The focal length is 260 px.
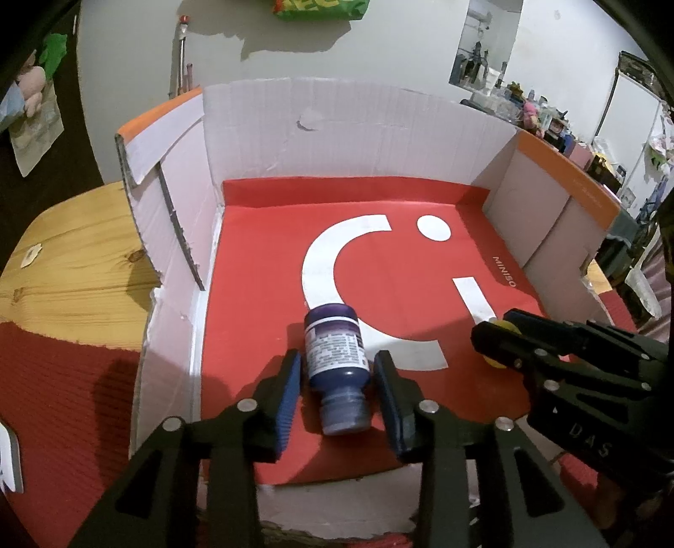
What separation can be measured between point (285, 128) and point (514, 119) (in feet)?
4.064

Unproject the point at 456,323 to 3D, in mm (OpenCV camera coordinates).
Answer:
(79, 20, 156)

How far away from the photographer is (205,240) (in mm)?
157

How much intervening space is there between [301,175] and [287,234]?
54mm

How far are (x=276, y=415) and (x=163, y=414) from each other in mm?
54

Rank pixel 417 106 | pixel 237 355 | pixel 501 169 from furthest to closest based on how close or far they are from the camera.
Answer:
pixel 501 169 > pixel 417 106 > pixel 237 355

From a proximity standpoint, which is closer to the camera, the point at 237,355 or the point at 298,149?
the point at 237,355

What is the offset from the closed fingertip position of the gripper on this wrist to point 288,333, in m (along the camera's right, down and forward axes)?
(-0.027, -0.012, 0.009)

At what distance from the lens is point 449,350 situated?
0.468 feet

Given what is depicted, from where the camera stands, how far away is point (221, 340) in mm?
131

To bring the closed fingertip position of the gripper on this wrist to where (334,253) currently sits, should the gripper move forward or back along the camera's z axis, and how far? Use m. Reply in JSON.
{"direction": "forward", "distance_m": 0.051}

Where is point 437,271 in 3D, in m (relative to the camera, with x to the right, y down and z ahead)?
(0.075, -0.015, 0.183)

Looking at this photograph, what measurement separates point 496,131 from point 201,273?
0.269 meters

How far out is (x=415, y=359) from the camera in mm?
137

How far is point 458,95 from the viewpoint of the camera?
0.846 m

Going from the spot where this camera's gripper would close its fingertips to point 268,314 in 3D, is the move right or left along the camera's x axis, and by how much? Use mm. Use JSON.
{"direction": "left", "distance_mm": 40}

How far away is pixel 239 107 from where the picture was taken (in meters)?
0.140

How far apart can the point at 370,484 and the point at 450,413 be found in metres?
0.054

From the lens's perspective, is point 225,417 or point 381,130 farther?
point 381,130

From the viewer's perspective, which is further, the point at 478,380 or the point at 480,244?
the point at 480,244

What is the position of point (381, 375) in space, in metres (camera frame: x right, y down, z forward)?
(0.018, 0.034, 0.099)

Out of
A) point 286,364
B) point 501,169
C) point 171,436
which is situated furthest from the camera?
point 501,169

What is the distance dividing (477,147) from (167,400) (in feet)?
0.942

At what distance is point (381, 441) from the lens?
0.106 m

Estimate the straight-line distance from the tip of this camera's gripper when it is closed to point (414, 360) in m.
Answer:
0.044

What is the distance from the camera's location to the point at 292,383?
9.9 centimetres

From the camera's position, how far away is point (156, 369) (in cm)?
8.5
